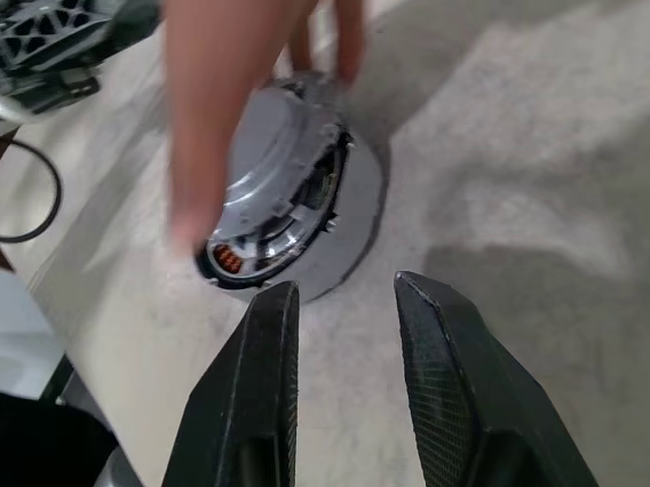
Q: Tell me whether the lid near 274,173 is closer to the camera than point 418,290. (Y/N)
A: N
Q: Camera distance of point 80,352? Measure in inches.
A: I'd estimate 11.2 inches.
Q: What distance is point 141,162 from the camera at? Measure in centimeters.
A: Looks like 33.2 centimeters.
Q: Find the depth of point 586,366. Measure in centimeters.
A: It's 12.4 centimeters away.
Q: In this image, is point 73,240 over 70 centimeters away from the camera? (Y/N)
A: N
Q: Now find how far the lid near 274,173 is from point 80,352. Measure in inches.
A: Somewhere around 8.3 inches.
